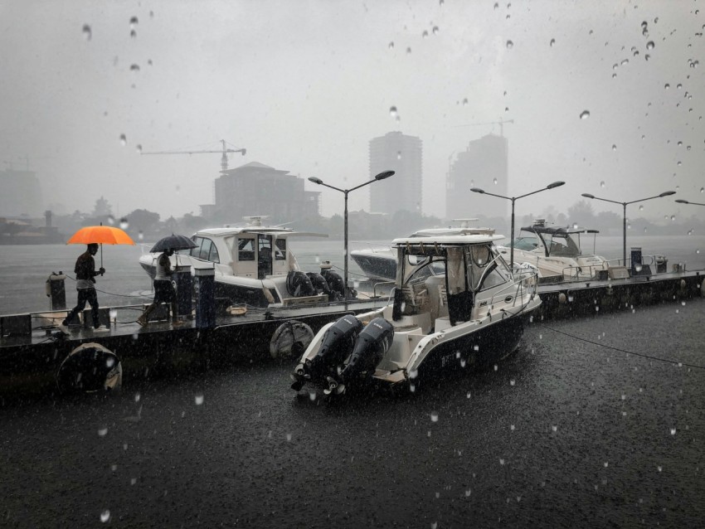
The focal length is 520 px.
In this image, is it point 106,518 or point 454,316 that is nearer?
point 106,518

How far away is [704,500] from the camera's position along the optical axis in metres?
5.99

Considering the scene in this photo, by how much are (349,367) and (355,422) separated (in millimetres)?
899

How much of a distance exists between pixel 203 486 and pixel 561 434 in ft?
17.5

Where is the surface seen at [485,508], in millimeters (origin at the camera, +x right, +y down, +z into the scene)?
(1504, 2759, 5895)

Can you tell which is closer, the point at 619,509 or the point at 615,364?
the point at 619,509

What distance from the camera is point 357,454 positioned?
7277 millimetres

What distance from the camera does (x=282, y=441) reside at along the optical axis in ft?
25.5

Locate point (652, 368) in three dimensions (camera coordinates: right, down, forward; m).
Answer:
(7.08, 2.46, 12.32)

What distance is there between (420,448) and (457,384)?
327 centimetres

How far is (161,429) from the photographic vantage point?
8188 millimetres

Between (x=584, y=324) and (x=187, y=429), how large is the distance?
48.0ft

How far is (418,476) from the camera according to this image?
21.7 feet

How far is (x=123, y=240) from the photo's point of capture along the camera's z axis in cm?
1097

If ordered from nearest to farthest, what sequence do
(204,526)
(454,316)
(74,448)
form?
1. (204,526)
2. (74,448)
3. (454,316)

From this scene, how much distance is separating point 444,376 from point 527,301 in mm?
3715

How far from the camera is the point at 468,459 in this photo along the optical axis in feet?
23.4

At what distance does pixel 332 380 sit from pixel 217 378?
10.7 feet

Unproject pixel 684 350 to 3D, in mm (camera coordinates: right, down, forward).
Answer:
(9150, 2365, 14375)

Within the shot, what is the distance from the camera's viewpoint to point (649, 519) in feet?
18.5

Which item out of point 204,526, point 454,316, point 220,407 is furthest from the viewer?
point 454,316

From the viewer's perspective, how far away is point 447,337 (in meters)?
9.78

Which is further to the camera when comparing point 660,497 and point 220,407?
point 220,407
